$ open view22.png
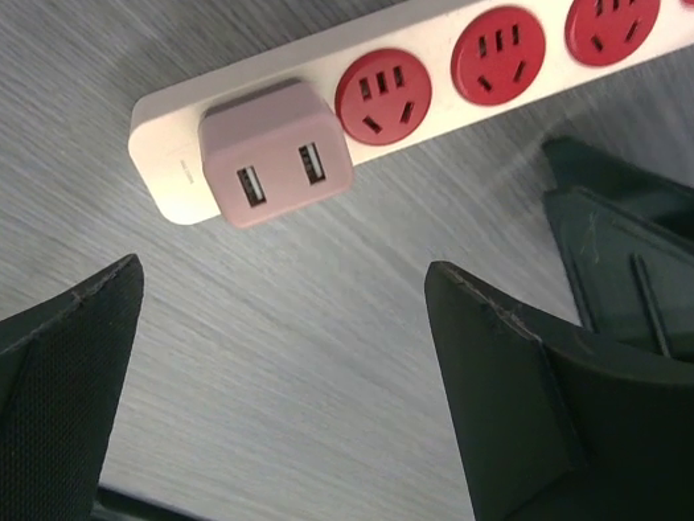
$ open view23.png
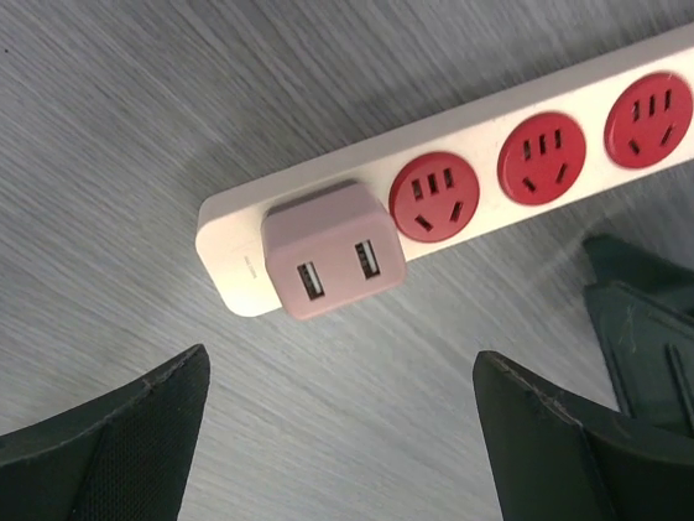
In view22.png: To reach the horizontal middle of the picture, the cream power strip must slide left.
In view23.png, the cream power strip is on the right.
